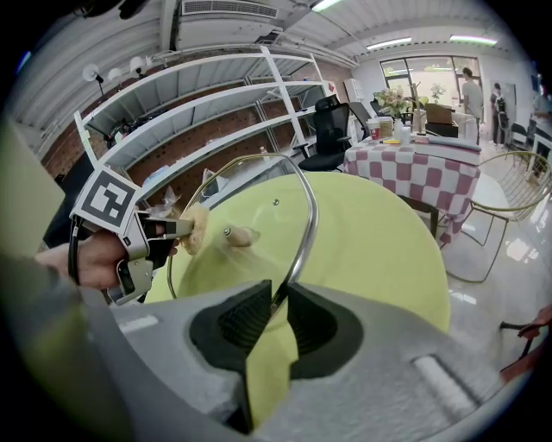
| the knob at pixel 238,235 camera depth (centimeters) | 21.8 |
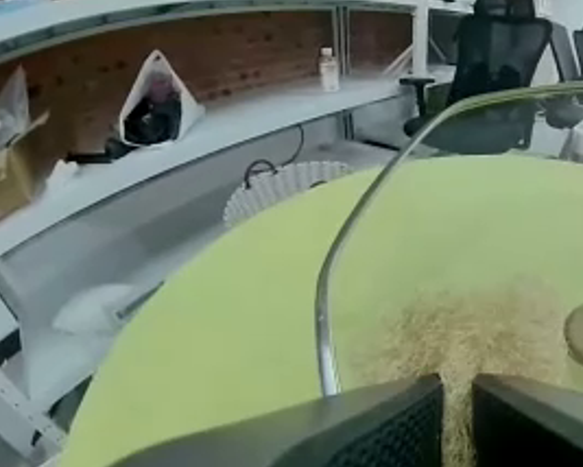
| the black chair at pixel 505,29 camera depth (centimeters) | 125.6 |
